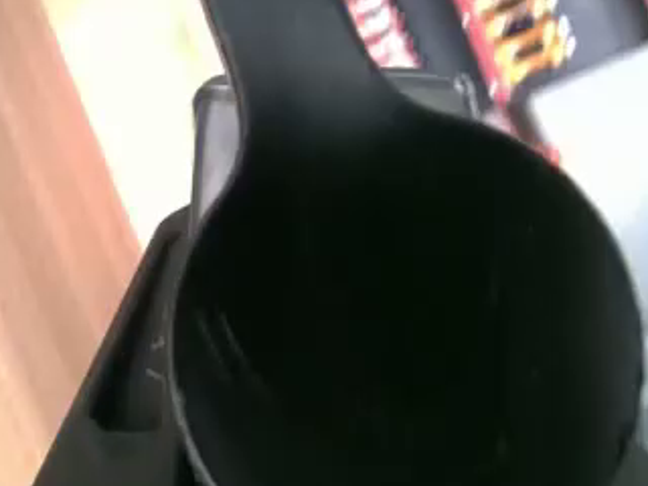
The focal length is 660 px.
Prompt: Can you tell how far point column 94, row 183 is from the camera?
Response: 64.7 centimeters

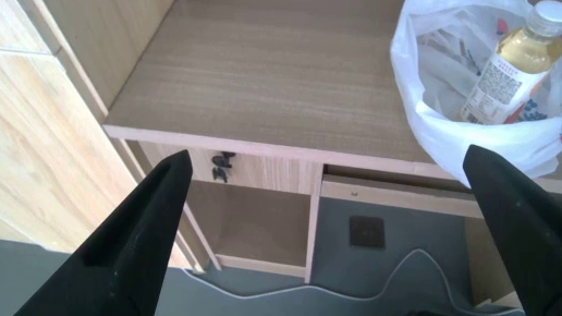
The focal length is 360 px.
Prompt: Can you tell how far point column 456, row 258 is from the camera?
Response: 107.4 centimeters

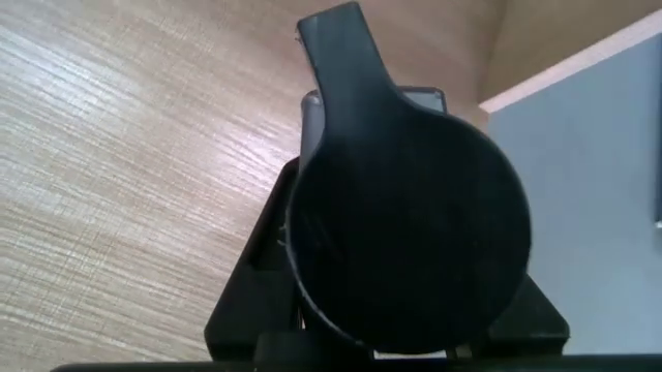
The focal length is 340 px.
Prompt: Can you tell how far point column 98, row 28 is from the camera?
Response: 20.9 centimeters

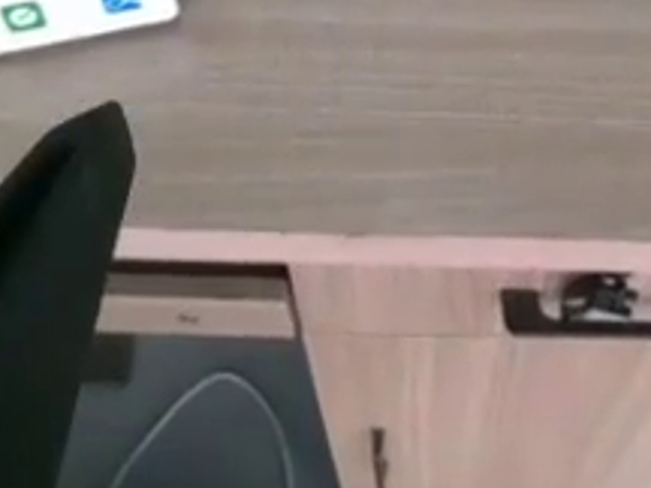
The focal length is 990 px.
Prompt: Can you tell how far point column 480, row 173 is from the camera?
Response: 42.3 centimeters

